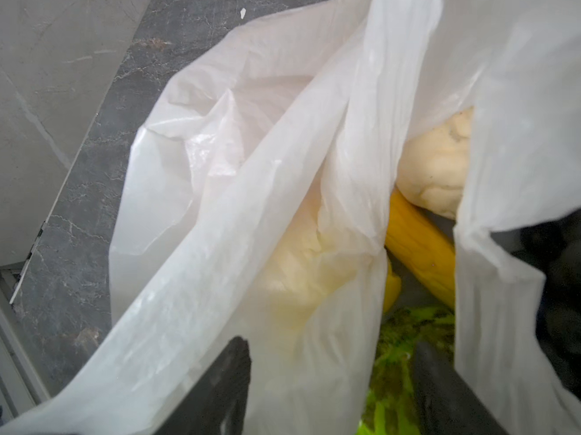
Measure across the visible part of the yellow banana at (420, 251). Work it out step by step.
Real span ≈ 2.6 cm
Edge pixels: (406, 266), (441, 231)
Apparent span = √((441 - 406)² + (266 - 231)²) = 49 px
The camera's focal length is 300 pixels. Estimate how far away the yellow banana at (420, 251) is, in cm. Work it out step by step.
Distance from the camera = focal length × real span / apparent span = 300 × 2.6 / 49 = 15.9 cm
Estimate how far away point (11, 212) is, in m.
0.387
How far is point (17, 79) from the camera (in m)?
0.344
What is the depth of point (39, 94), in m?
0.366
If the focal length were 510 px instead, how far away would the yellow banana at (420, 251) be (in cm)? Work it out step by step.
Distance from the camera = focal length × real span / apparent span = 510 × 2.6 / 49 = 27.1 cm
